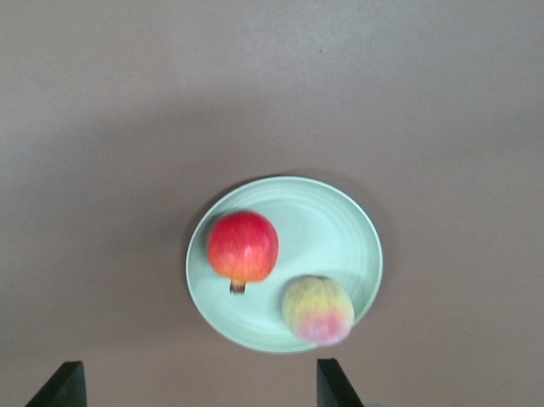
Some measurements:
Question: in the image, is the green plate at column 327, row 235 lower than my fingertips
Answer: No

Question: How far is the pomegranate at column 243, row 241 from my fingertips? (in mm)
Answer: About 226 mm

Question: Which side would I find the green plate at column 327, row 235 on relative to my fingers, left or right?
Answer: Right

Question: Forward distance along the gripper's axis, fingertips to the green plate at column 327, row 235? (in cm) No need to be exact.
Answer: About 29 cm

